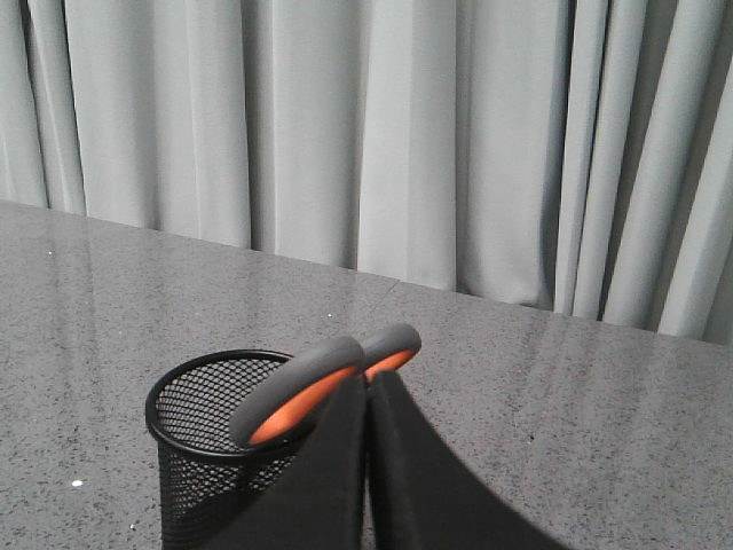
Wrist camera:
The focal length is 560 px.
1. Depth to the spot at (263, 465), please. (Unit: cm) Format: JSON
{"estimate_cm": 23.6}
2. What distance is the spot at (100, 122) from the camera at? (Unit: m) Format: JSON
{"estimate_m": 0.781}
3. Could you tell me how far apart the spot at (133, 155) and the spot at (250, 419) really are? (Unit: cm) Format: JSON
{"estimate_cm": 69.1}
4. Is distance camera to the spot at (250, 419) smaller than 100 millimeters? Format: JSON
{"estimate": false}
